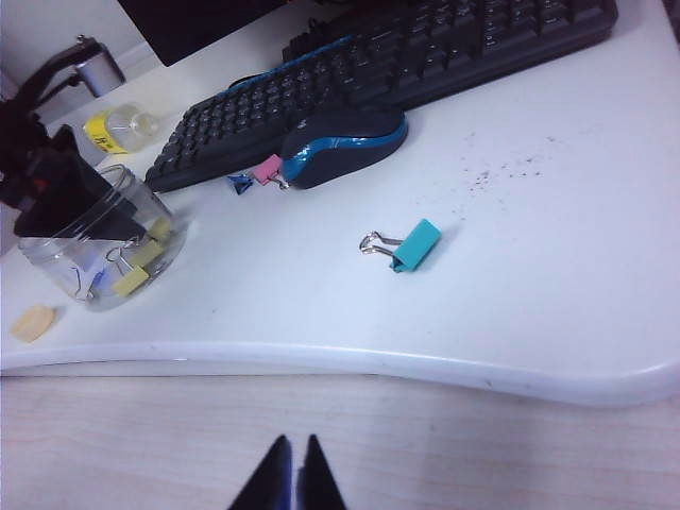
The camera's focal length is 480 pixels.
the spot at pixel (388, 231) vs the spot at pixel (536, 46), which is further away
spot at pixel (536, 46)

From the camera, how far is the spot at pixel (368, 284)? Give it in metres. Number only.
0.25

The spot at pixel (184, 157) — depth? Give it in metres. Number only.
0.48

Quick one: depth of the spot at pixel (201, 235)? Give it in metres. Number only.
0.39

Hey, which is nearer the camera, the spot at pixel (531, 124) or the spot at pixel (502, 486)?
spot at pixel (502, 486)

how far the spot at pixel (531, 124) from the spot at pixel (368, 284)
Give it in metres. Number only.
0.13

